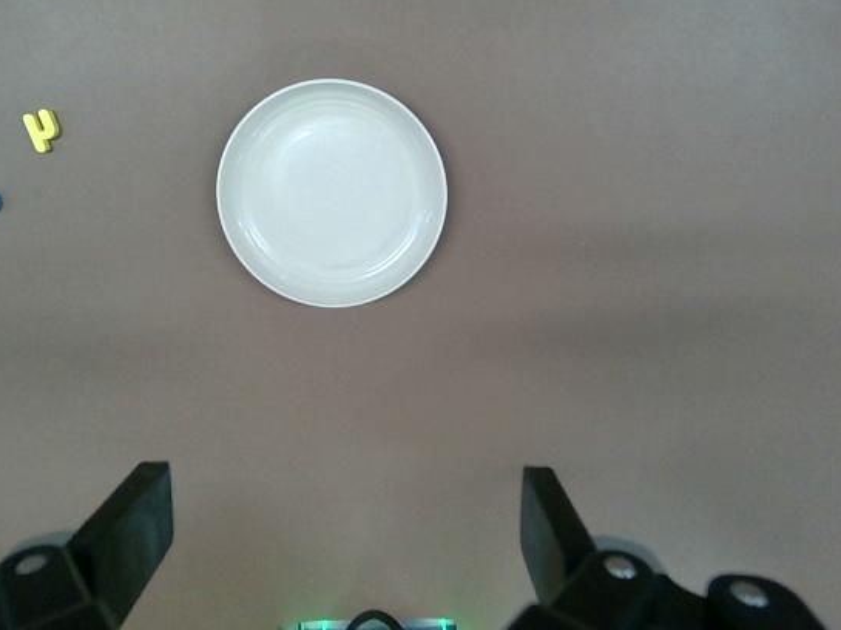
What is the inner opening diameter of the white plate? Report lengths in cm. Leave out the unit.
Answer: 19
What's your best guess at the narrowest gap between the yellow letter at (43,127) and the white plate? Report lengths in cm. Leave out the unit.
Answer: 15
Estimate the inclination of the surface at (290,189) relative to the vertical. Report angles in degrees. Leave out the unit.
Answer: 87
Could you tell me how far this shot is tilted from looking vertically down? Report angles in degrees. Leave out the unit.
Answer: 19
